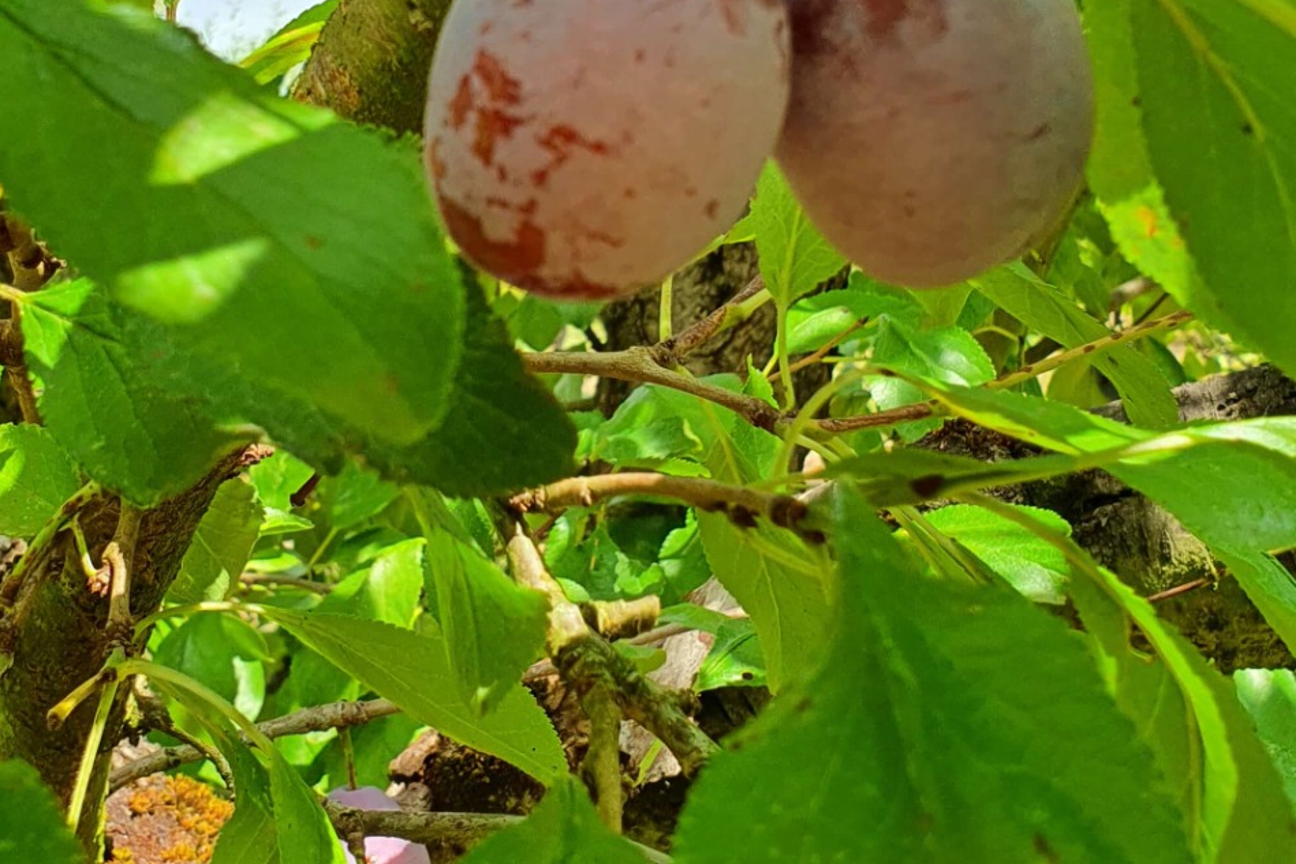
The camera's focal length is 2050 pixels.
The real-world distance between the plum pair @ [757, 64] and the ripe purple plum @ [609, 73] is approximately 15 mm.
